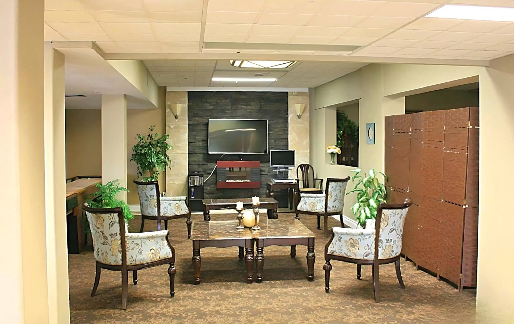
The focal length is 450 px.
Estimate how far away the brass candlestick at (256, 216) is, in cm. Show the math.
Edge pixels: (255, 202), (255, 230)
True size ~ 33.0 cm
Size in the image = 230 - 202 = 28 px
Distance = focal length * true size / size in the image = 450 * 33.0 / 28 = 530.4 cm
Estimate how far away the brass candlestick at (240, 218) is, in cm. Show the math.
Edge pixels: (241, 208), (241, 229)
True size ~ 25.8 cm
Size in the image = 229 - 208 = 21 px
Distance = focal length * true size / size in the image = 450 * 25.8 / 21 = 552.9 cm
